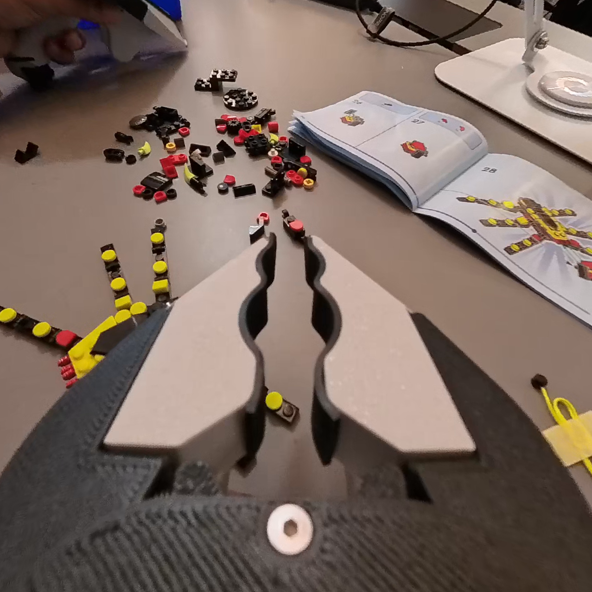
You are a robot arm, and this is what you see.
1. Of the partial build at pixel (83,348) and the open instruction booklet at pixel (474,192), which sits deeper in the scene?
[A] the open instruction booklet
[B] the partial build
[A]
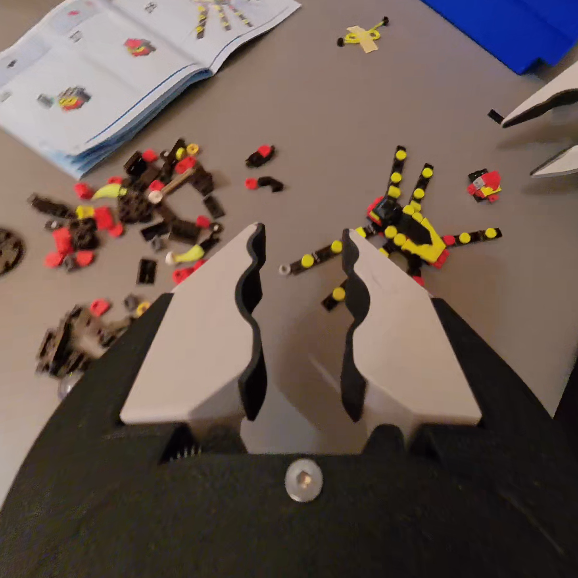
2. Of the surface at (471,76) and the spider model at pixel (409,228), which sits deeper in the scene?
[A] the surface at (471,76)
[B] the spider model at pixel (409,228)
[A]
